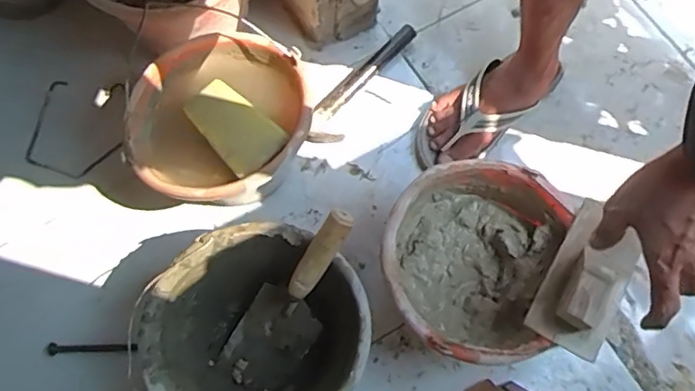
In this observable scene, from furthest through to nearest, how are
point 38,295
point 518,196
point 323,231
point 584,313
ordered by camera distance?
1. point 38,295
2. point 518,196
3. point 323,231
4. point 584,313

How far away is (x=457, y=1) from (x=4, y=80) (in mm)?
1032

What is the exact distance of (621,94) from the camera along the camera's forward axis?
3.073ft

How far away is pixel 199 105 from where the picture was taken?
77.5 cm

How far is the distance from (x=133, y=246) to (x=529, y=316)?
1.860 ft

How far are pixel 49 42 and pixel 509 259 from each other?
1265mm

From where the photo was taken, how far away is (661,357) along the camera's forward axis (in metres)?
0.798

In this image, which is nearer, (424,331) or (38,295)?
(424,331)

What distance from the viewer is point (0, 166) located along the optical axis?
1413 millimetres

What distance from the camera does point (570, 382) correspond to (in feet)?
2.598

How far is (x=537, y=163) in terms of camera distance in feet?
3.062

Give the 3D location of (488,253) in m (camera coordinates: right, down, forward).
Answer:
(0.180, 0.075, 0.742)

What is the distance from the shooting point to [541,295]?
66.0 centimetres

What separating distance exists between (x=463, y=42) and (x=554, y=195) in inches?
14.78

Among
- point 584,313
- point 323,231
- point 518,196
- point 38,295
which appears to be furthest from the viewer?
point 38,295

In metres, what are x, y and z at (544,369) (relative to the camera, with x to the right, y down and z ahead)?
(0.274, 0.242, 0.806)

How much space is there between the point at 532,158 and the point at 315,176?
348 millimetres

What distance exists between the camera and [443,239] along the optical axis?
0.754m

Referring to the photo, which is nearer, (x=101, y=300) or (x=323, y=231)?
(x=323, y=231)

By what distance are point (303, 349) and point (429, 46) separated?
21.00 inches

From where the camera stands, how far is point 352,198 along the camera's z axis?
880mm

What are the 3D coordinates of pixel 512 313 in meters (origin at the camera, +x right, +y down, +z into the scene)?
(0.209, 0.149, 0.732)
